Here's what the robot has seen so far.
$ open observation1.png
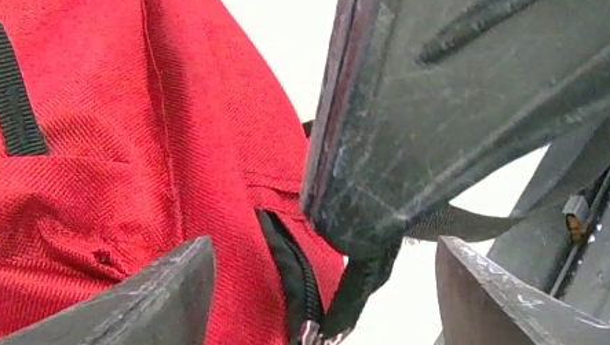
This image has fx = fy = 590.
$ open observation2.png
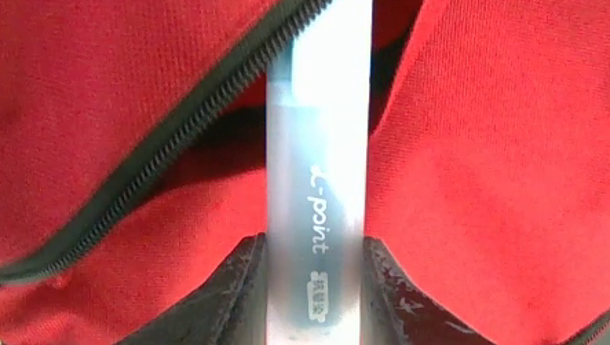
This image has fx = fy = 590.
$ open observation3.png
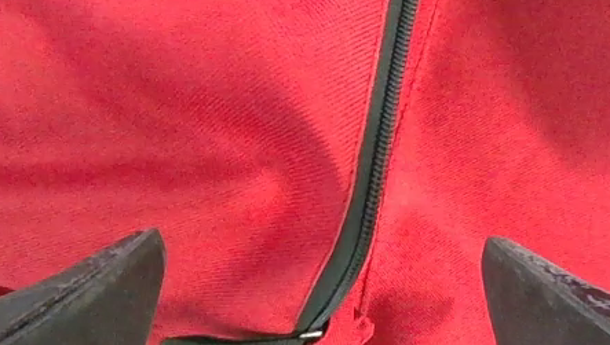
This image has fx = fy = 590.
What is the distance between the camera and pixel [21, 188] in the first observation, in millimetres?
164 millimeters

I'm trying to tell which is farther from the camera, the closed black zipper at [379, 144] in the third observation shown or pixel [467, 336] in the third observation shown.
pixel [467, 336] in the third observation shown

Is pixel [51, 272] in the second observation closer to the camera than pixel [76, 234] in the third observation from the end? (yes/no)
yes

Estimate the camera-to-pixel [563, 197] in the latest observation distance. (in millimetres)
231 millimeters

